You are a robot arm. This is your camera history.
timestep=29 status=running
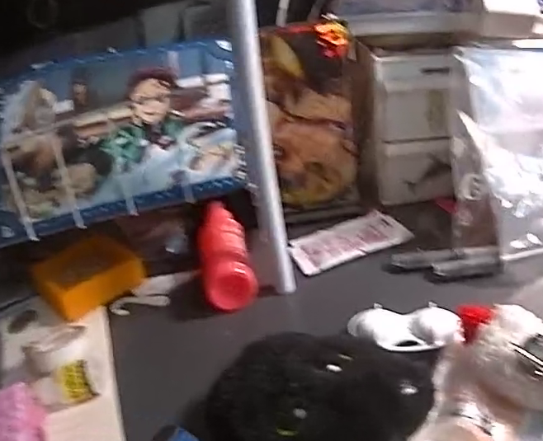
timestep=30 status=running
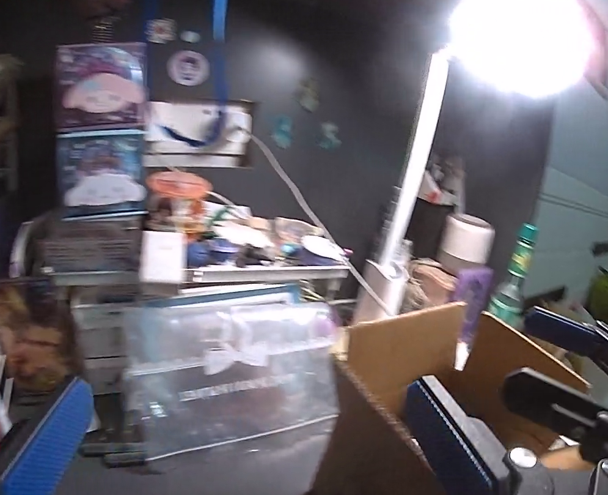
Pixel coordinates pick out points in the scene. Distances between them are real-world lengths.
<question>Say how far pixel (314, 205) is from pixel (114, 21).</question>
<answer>16.3 in</answer>
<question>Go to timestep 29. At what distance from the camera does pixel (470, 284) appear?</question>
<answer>12.1 in</answer>
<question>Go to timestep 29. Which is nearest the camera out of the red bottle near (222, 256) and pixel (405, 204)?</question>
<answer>The red bottle near (222, 256)</answer>
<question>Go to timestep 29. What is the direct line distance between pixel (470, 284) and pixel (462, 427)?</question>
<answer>5.2 in</answer>
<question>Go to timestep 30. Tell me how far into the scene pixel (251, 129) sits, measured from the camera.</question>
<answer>20.9 in</answer>
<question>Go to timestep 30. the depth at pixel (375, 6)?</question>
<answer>18.3 in</answer>
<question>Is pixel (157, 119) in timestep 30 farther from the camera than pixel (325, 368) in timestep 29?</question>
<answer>Yes</answer>
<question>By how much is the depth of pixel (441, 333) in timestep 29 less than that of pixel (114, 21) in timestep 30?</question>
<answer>1.9 in</answer>
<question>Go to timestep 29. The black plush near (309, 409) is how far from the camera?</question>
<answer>7.5 in</answer>
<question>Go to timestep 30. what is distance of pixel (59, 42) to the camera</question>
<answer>13.8 in</answer>
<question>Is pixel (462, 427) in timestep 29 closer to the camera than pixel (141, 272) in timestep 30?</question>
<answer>Yes</answer>
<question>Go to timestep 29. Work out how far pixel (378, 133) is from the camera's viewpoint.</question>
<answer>14.9 in</answer>
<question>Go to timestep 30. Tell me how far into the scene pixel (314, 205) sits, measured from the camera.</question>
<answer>24.4 in</answer>
